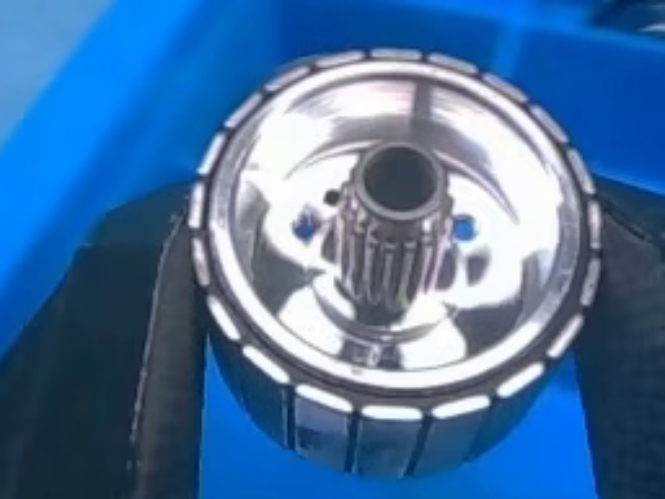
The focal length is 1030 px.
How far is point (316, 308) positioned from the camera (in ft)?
0.303

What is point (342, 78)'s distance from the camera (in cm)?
10.1

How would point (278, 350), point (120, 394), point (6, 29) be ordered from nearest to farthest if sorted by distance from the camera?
1. point (120, 394)
2. point (278, 350)
3. point (6, 29)

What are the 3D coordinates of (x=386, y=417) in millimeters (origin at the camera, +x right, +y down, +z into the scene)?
(4, 14, 87)

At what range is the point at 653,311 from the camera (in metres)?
0.081

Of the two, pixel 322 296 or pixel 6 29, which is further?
pixel 6 29

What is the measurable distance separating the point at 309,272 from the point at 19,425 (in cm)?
3.4

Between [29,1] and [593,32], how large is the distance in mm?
156

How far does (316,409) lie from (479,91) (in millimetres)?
36

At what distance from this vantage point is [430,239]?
0.296ft

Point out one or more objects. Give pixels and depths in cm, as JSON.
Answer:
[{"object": "metal roller", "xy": [397, 257], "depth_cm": 9.0}]

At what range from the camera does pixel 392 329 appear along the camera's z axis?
0.091 m

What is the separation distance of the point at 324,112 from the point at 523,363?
0.100 ft

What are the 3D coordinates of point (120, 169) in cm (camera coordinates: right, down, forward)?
(-3.4, -1.3, 16.1)

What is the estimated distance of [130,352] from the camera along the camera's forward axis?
7.2 centimetres

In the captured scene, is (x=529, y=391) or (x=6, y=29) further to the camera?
(x=6, y=29)

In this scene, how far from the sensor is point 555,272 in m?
0.092

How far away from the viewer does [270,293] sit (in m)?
0.093
